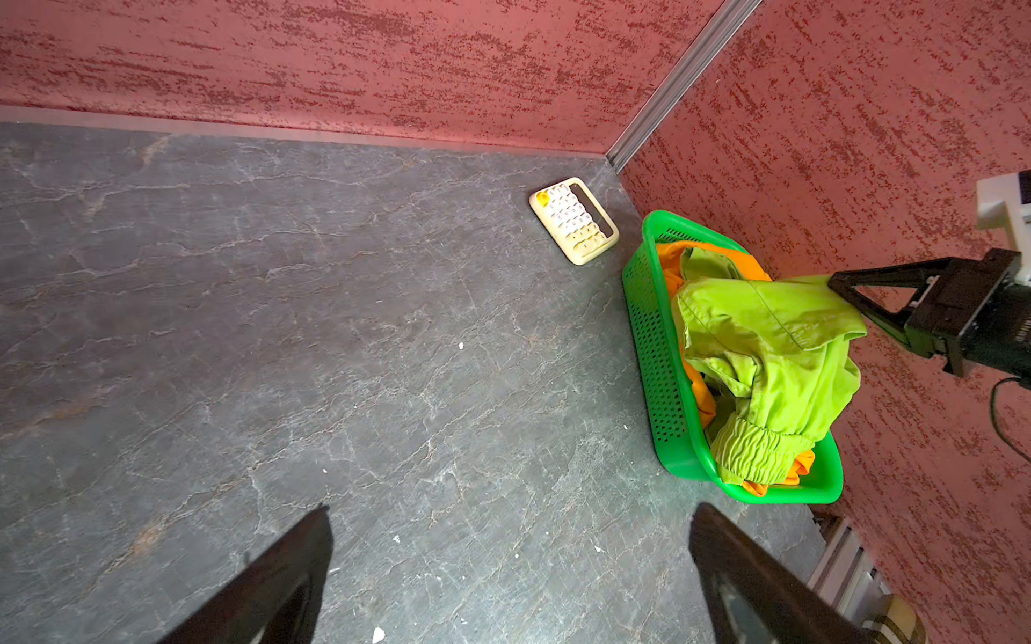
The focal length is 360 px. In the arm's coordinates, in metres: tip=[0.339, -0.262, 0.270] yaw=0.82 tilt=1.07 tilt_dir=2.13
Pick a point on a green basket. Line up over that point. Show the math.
Green basket: pixel (654, 339)
Spot straight below the gripper: (368, 548)
Gap right in the picture ~ 0.310 m
Gap up in the picture ~ 0.221 m
Picture right, in the arm's axes = (cos(yaw), sin(yaw)) = (cos(0.82), sin(0.82)) = (0.682, 0.731)
Picture up, in the arm's axes = (-sin(yaw), cos(yaw)) = (-0.731, 0.682)
Move = gap right * picture right + gap up * picture up = 0.310 * (0.682, 0.731) + 0.221 * (-0.731, 0.682) = (0.050, 0.377) m
Target = tip + move = (0.339, -0.262) + (0.050, 0.377) = (0.389, 0.115) m
Distance to move = sqrt(0.050**2 + 0.377**2) = 0.380 m
Lined up to begin with (within 0.02 m)? 0.380 >= 0.02, so no
